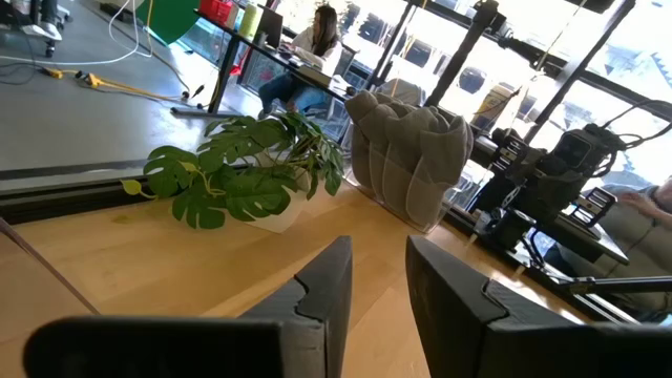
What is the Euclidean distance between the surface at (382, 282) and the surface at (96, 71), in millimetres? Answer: Around 3116 mm, point to point.
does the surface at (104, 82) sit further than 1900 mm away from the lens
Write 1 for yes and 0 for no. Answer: 1
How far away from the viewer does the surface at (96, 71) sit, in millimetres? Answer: 2620 mm from the camera.
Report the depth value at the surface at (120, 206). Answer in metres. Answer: 0.326 m.
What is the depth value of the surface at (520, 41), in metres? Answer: It's roughly 1.167 m from the lens.
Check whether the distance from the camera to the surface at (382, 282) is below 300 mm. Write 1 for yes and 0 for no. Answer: 0
